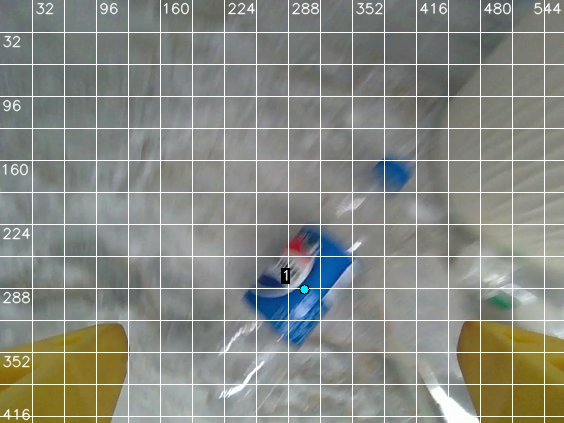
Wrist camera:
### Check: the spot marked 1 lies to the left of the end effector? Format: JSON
{"value": false}

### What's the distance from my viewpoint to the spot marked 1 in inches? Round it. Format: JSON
{"value_in": 10}

